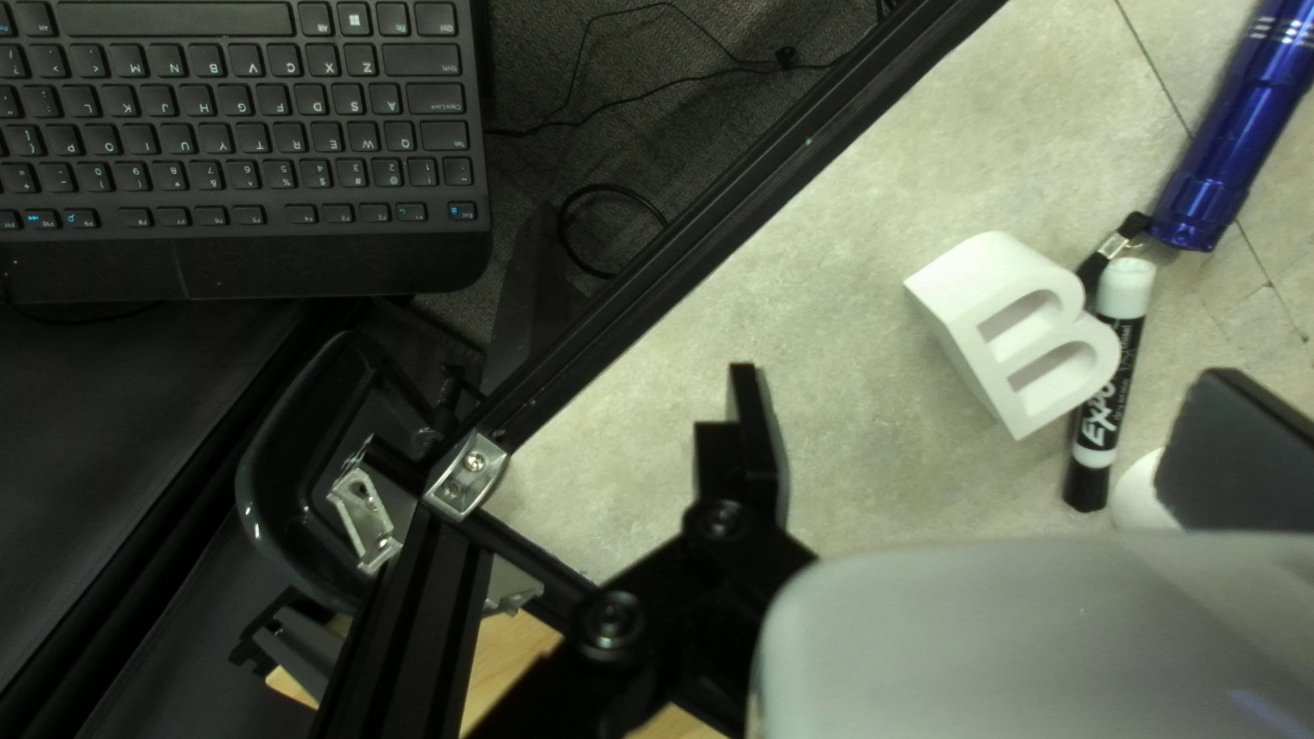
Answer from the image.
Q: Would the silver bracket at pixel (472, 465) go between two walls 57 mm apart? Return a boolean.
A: true
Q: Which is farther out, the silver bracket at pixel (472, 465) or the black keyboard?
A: the black keyboard
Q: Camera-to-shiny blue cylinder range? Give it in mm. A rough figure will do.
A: 243 mm
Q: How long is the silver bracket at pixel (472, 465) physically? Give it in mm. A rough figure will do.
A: 38 mm
